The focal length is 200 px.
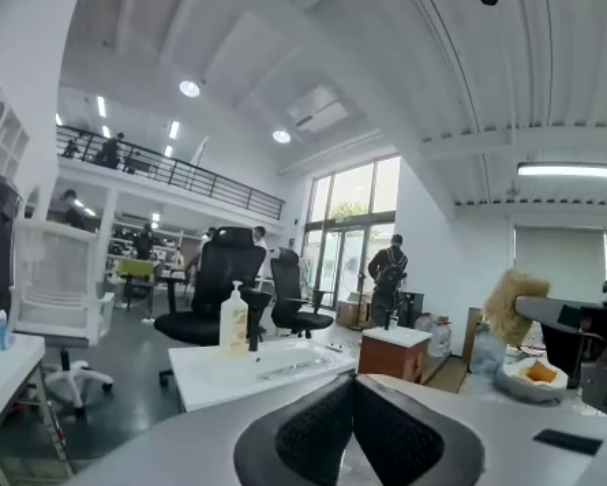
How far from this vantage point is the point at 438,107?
155.8 centimetres

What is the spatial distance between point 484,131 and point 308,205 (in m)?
5.403

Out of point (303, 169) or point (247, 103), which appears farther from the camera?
point (303, 169)

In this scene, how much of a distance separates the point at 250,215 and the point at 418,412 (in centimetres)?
651.1

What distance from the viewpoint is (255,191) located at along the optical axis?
6.475 metres

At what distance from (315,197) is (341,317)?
3982mm

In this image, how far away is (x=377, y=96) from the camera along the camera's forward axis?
1565mm

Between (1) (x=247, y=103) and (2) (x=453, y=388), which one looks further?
(1) (x=247, y=103)

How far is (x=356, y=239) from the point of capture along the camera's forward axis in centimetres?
521.5

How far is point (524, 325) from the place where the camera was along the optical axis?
0.144 meters

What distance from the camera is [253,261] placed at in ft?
5.352

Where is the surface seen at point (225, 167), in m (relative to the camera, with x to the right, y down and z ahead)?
(-2.210, -2.129, 5.815)

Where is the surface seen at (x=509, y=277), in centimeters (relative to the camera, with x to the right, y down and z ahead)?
(26.2, 3.7, 18.2)

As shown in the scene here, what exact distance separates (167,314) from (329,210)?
5354 mm

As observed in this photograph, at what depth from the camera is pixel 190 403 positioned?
1.380 ft

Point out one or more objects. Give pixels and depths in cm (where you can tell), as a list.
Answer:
- sink table (255, 369): 69.9 cm
- person (386, 279)
- bottle (236, 322): 83.1 cm

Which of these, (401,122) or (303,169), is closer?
(401,122)

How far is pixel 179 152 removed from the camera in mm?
5068
